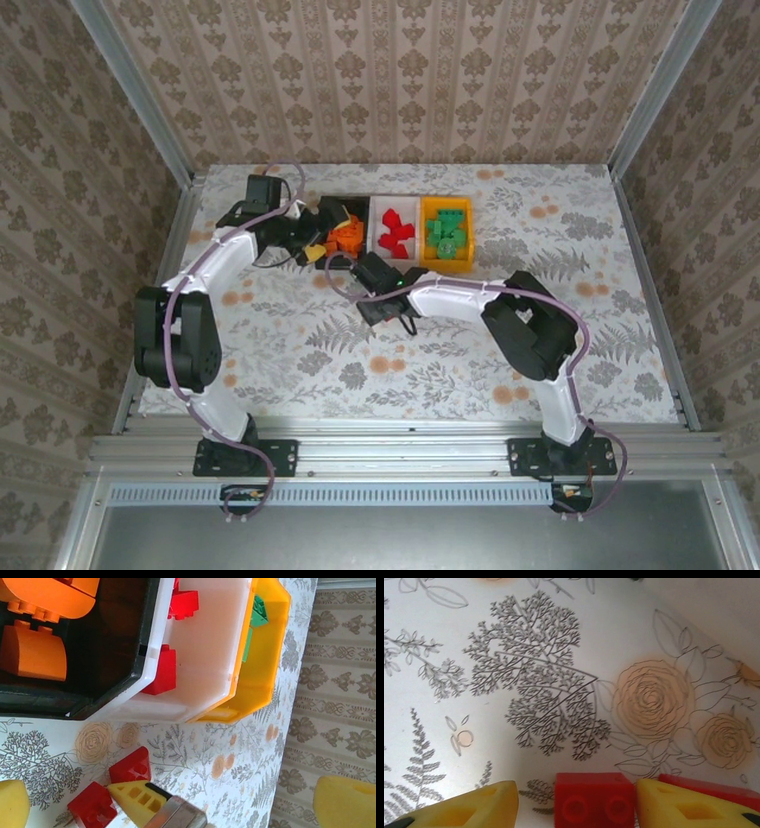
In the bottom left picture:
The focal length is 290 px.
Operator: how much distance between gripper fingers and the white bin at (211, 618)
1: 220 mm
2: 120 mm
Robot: 1
